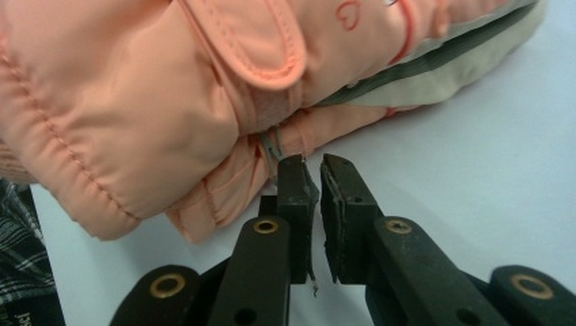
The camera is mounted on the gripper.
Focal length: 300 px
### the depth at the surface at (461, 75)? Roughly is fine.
Estimated at 17cm.

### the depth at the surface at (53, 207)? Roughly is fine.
Estimated at 18cm.

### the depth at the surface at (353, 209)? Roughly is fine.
Estimated at 8cm.

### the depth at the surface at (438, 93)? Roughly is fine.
Estimated at 16cm.

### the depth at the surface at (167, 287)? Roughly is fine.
Estimated at 6cm.

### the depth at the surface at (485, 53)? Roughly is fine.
Estimated at 17cm.

